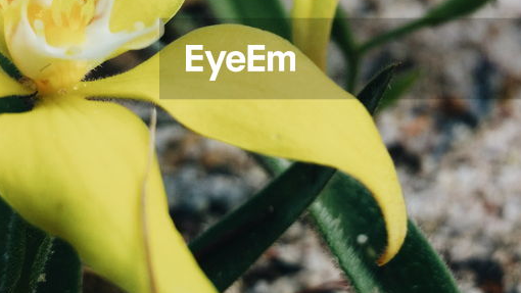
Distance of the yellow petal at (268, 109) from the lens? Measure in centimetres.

about 6.4 centimetres

